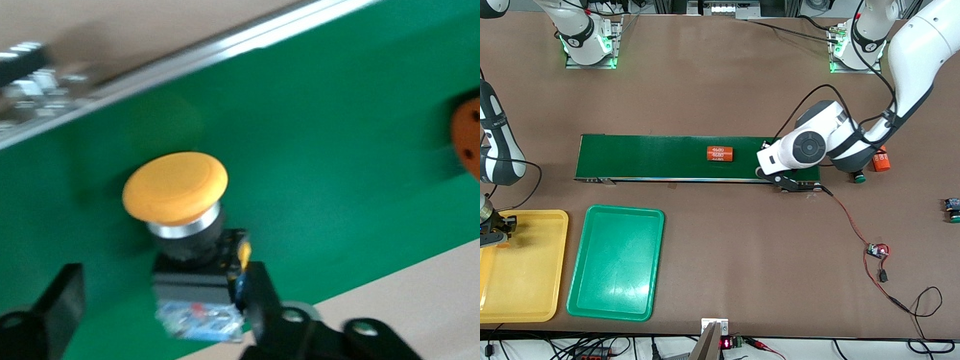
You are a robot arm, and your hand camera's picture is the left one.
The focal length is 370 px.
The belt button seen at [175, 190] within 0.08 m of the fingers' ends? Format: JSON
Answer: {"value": true}
